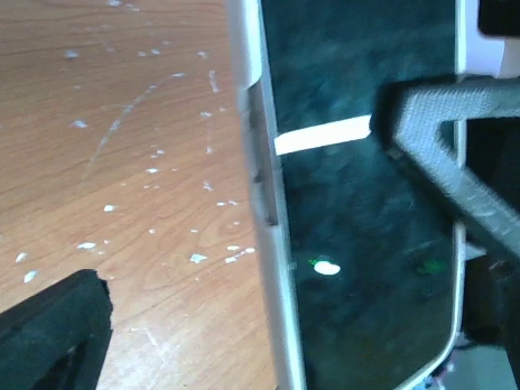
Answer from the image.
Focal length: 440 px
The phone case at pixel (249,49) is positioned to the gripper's left.
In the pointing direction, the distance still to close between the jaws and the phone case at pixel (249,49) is 2.4 cm.
